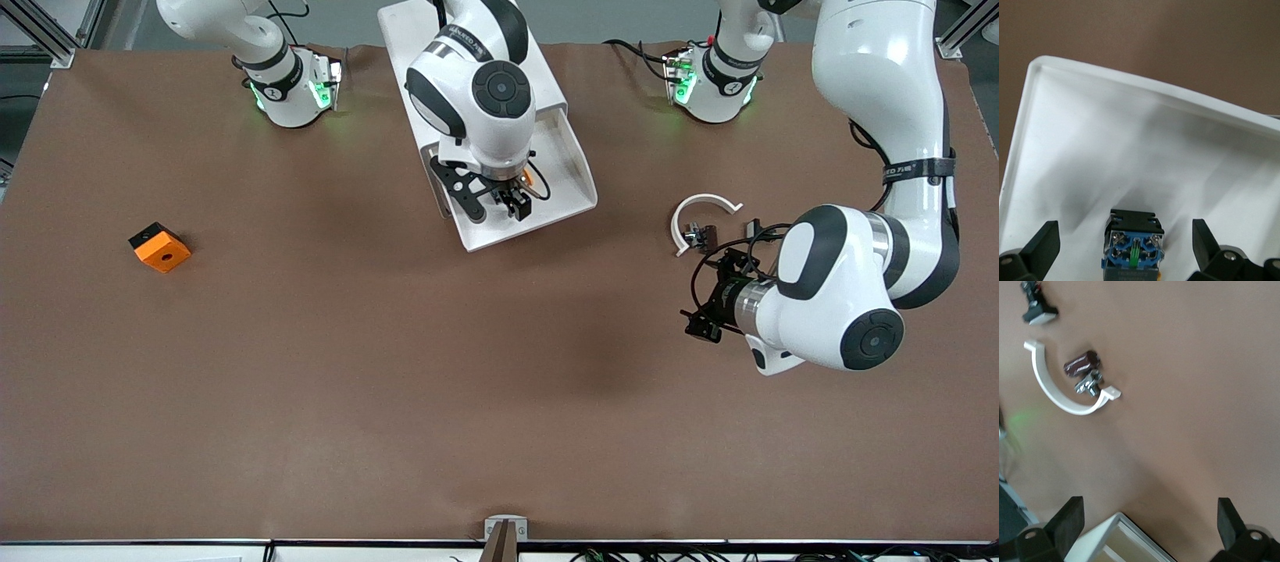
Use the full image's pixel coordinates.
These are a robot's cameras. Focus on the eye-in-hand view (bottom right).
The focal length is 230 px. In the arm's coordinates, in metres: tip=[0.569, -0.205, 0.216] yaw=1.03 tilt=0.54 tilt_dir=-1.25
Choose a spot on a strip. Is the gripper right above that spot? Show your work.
Strip: pixel (1057, 394)
Going straight down, the gripper lands at: (1208, 400)
Error right in the image ~ -0.298 m
Error up in the image ~ -0.023 m (as if seen from straight overhead; perspective puts the point's pixel above the landing spot)
Image right, in the arm's axes = (cos(yaw), sin(yaw)) = (cos(1.03), sin(1.03)) = (0.515, 0.857)
Image up, in the arm's axes = (-sin(yaw), cos(yaw)) = (-0.857, 0.515)
Move = error right * image right + error up * image up = -0.298 * (0.515, 0.857) + (-0.023) * (-0.857, 0.515) = (-0.134, -0.267) m
Goal = tip + move = (0.569, -0.205) + (-0.134, -0.267) = (0.435, -0.472) m
Distance to move = sqrt((-0.134)**2 + (-0.267)**2) = 0.299 m
Lined up (within 0.02 m)? 0.299 >= 0.02, so no
